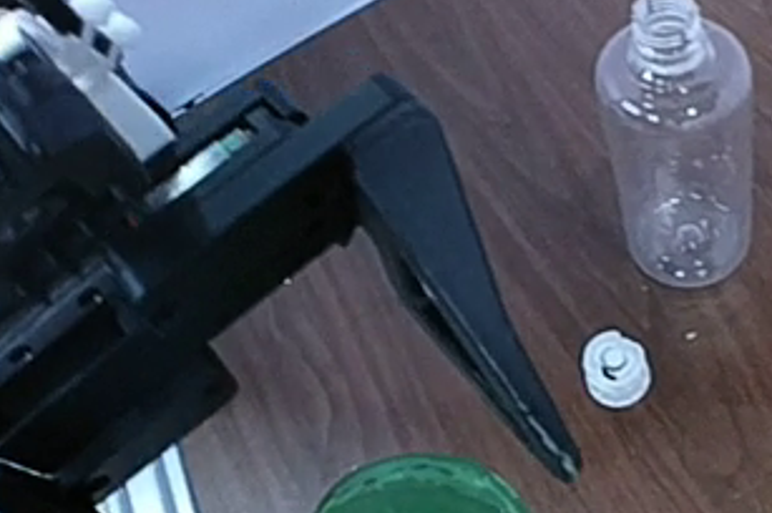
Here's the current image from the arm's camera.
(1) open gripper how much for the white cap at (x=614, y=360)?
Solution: around 32 millimetres
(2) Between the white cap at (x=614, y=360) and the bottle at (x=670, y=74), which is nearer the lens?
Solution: the bottle
